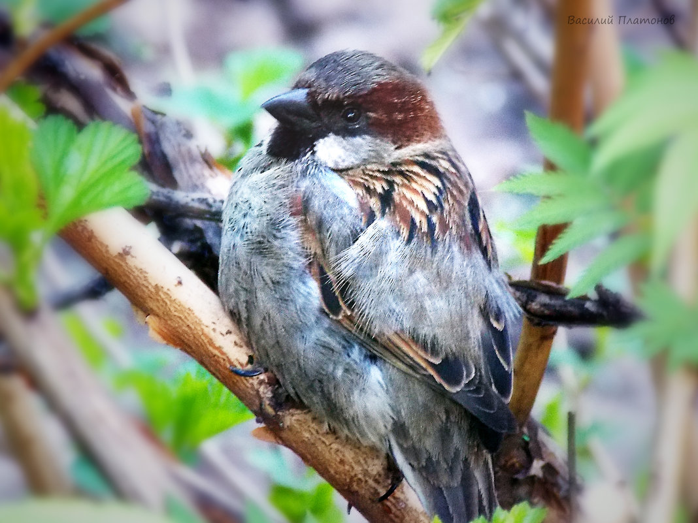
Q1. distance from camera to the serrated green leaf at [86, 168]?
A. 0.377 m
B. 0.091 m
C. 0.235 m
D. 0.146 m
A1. C

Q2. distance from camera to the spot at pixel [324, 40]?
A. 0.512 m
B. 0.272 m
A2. B

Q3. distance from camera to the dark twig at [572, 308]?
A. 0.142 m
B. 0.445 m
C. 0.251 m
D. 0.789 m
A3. C

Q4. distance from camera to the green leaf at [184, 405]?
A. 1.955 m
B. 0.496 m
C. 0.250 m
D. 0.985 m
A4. C

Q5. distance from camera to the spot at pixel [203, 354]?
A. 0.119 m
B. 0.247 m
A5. B

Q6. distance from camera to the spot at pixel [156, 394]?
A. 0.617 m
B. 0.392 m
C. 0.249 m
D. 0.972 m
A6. C

